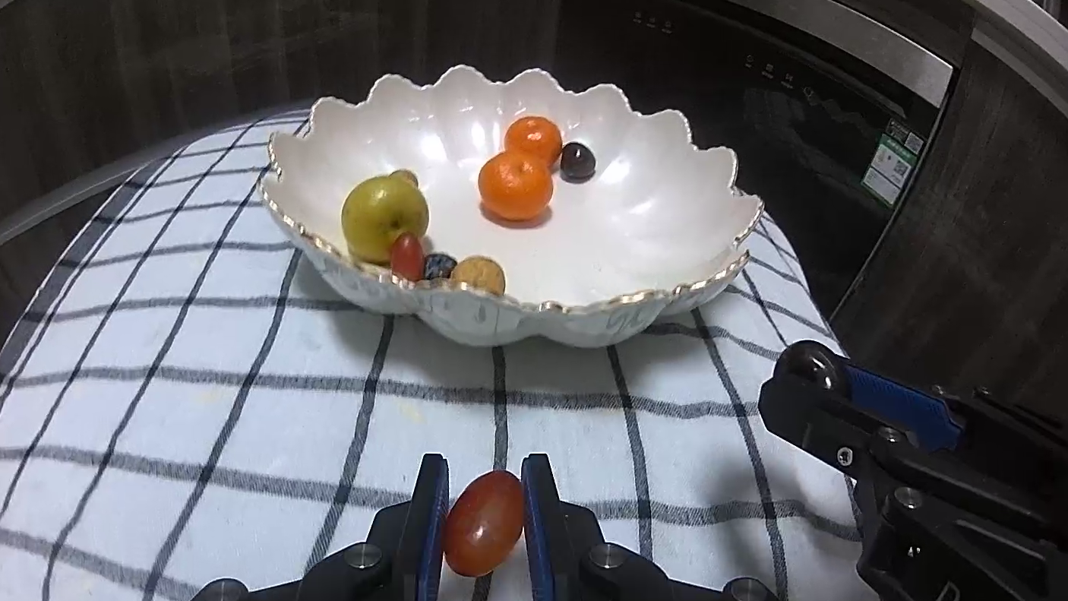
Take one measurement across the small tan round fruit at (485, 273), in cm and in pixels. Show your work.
Actual size ≈ 2.4 cm
Endpoints: (456, 265), (504, 279)
Apparent size = √((504 - 456)² + (279 - 265)²) = 50 px
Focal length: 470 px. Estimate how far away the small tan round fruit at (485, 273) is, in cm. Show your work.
Distance from the camera = focal length × actual size / apparent size = 470 × 2.4 / 50 = 22.6 cm
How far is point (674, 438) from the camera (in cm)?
19.5
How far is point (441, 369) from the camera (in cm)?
21.8
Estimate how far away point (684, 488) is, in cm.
17.8
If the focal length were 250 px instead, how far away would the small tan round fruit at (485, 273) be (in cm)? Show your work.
Distance from the camera = focal length × actual size / apparent size = 250 × 2.4 / 50 = 12.0 cm
